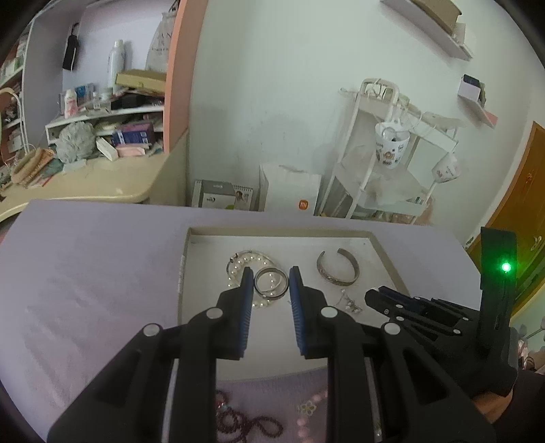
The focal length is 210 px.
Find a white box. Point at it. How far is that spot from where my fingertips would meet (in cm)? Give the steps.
Where the fingertips would meet: at (270, 277), depth ≈ 13.1 cm
White box: at (286, 189), depth ≈ 79.7 cm
Ahead = object depth - fingertip depth = 79.7 - 13.1 = 66.6 cm
Right of the fingertips ≈ 5.9 cm
Down from the fingertips ≈ -16.0 cm
Distance = sqrt(ahead^2 + right^2 + down^2) = sqrt(66.6^2 + 5.9^2 + (-16.0)^2) = 68.7 cm
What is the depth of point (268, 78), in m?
0.582
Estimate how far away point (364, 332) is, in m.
0.067
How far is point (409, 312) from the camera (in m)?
0.135
